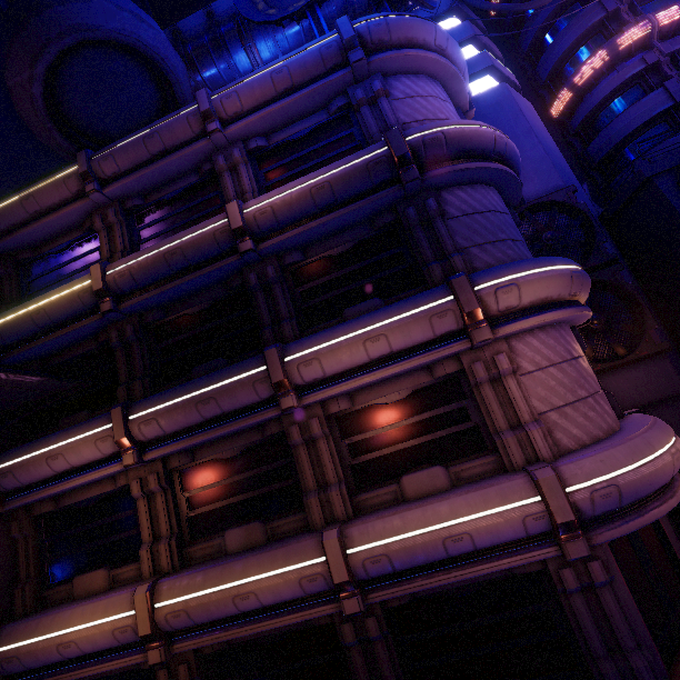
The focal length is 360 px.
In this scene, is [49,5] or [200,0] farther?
[200,0]

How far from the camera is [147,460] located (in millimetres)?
9976

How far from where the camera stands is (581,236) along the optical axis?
54.3ft

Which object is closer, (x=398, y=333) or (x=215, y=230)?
(x=398, y=333)

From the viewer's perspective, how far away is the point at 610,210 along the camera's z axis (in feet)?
58.5

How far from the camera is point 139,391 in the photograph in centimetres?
1076

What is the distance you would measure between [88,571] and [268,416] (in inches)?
293

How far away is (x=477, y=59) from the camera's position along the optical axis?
799 inches

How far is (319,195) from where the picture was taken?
10127 mm

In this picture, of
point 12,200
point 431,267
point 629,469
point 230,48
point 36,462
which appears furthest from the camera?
point 230,48

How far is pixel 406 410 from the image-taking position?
31.2ft

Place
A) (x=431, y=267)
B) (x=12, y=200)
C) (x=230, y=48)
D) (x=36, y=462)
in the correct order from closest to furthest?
(x=431, y=267) → (x=36, y=462) → (x=12, y=200) → (x=230, y=48)

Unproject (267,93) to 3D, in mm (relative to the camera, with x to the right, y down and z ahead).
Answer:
(-2357, -7961, 11553)

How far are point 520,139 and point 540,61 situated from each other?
1268 centimetres

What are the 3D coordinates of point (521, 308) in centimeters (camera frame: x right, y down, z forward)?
(445, -77, 872)

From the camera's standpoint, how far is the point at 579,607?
7.45 metres

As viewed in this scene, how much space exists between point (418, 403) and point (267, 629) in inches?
253

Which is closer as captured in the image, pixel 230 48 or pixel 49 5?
pixel 49 5

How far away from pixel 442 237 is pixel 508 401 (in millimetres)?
4664

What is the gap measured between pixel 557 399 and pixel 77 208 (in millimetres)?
16400

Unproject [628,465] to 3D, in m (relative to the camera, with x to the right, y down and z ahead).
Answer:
(5.99, 2.60, 7.39)

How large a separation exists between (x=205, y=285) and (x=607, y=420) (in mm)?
11842

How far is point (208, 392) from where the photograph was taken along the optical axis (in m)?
9.48
